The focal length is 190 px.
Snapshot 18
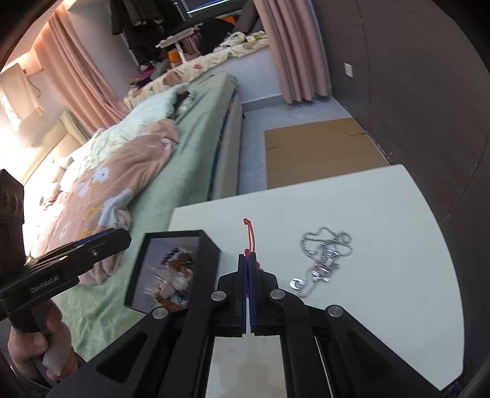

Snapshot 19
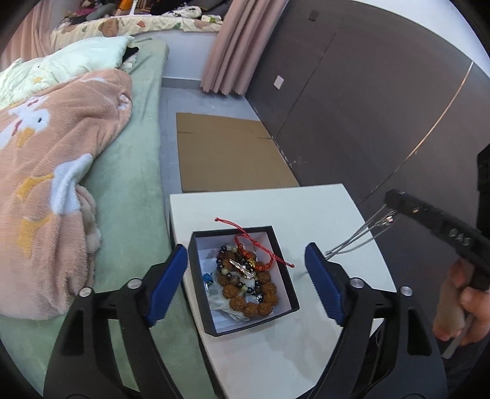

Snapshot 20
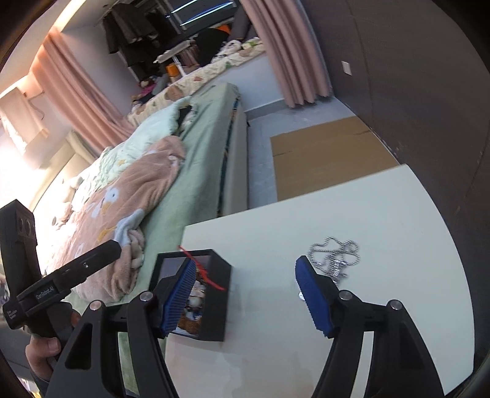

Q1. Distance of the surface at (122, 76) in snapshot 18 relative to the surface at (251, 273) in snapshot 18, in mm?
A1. 2560

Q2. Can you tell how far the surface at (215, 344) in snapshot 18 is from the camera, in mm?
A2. 187

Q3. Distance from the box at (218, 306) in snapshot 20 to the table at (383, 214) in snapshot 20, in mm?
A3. 258

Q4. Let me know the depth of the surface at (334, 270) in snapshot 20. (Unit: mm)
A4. 209

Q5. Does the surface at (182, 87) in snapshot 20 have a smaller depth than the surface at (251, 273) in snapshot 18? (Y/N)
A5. N

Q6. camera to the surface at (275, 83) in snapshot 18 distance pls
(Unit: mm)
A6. 1372

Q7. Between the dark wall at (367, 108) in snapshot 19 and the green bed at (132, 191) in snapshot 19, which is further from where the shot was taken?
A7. dark wall

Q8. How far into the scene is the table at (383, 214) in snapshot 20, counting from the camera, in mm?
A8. 215

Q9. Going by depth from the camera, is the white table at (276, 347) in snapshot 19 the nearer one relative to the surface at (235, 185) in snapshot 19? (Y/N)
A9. Y

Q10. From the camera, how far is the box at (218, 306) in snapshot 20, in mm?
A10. 217

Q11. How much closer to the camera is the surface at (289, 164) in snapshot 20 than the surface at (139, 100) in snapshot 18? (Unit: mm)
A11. 398

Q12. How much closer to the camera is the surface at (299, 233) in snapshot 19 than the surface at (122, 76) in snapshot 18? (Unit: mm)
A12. 1115

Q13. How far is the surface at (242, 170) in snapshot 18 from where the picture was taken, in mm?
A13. 1090

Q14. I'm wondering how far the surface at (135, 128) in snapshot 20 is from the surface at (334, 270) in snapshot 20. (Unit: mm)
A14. 2152

